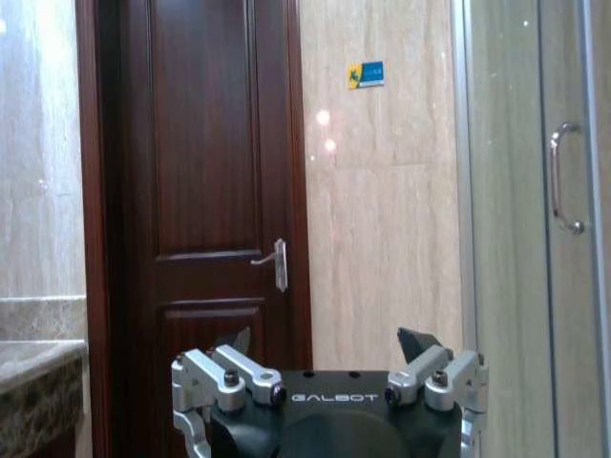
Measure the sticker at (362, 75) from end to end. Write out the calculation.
Actual size ≈ 11.9 cm
Endpoints: (348, 77), (383, 73)
Apparent size = √((383 - 348)² + (77 - 73)²) = 35 px
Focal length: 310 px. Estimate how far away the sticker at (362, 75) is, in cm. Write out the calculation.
Depth = focal length · actual size / apparent size = 310 · 11.9 / 35 = 105.4 cm
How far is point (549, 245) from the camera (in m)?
0.630
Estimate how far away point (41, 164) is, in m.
1.144
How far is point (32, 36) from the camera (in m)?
1.153
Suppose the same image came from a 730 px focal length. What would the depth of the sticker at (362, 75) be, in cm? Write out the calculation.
Depth = focal length · actual size / apparent size = 730 · 11.9 / 35 = 248.2 cm
